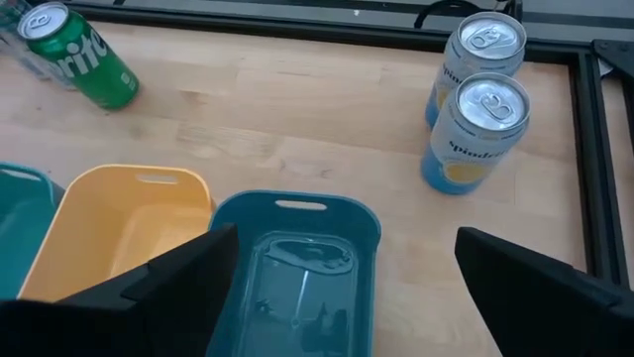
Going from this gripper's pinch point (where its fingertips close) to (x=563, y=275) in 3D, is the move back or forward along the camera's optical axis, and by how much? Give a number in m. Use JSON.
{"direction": "back", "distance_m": 0.039}

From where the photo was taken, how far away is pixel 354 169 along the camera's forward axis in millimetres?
367

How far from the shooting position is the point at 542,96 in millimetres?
381

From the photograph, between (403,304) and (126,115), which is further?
(126,115)

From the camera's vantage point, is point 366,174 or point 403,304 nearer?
point 403,304

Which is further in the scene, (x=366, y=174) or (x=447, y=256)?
(x=366, y=174)

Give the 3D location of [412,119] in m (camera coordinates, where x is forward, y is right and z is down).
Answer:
(0.386, 0.114, -0.074)

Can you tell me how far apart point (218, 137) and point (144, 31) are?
0.254 metres

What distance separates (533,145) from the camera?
14.05 inches

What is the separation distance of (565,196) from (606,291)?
332mm

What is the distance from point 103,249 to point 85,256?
0.021m

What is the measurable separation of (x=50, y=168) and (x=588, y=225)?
62.4 cm

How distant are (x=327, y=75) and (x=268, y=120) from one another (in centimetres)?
10.0

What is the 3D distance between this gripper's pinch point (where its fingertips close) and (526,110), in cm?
21.4

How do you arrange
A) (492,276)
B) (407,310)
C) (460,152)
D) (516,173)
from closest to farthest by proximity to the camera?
(492,276) < (460,152) < (407,310) < (516,173)

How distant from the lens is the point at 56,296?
0.965ft

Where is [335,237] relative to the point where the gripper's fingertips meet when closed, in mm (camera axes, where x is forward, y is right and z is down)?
(218, 7, 39)

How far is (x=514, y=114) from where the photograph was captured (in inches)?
9.60

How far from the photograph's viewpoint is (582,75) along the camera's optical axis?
0.371 meters

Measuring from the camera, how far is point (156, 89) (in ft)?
1.470

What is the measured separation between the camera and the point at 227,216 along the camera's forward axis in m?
0.290

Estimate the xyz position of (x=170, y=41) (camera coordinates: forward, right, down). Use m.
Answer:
(0.486, -0.224, -0.213)

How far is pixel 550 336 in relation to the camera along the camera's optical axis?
7.0 centimetres

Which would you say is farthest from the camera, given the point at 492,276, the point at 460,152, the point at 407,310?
the point at 407,310

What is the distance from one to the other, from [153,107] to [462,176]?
0.396m

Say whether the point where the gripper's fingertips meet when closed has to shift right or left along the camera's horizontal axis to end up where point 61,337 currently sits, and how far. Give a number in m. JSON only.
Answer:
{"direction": "left", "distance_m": 0.045}

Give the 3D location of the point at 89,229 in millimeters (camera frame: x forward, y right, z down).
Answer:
(323, -232, 49)
